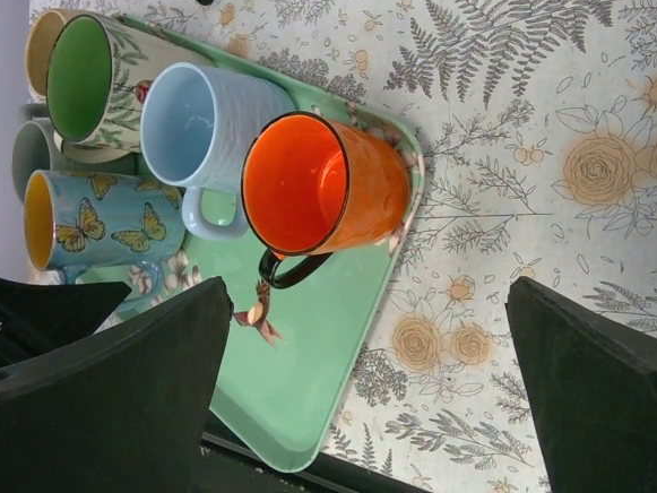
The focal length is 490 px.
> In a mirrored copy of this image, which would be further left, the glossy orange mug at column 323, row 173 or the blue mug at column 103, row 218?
the glossy orange mug
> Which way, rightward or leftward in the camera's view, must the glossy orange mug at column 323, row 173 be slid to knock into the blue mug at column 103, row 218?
leftward
